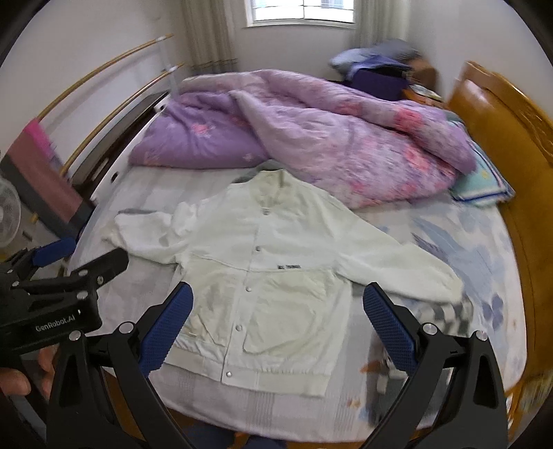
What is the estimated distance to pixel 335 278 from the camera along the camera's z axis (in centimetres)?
57.9

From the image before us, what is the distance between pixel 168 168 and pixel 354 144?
825mm

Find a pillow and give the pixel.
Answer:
[480, 183]

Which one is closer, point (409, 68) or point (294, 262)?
point (294, 262)

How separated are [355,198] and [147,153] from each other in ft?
3.184

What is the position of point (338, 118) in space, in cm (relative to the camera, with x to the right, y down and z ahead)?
(25.4, -44.9, 78.2)

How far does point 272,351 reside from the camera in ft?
1.576

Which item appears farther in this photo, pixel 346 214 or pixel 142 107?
pixel 142 107

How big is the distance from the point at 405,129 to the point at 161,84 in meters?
2.801

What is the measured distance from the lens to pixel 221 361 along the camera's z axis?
0.466 meters

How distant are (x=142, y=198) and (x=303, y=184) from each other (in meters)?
0.690

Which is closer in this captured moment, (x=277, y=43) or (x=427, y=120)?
(x=427, y=120)

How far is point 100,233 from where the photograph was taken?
703 millimetres

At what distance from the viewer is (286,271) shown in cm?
59.9

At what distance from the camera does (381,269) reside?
585 mm

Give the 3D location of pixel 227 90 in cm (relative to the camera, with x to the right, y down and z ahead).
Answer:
(-29.8, -81.6, 106.8)

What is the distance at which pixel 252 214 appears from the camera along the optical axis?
2.286 ft

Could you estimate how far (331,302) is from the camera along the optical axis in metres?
0.544

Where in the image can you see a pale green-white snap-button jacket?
(262, 276)
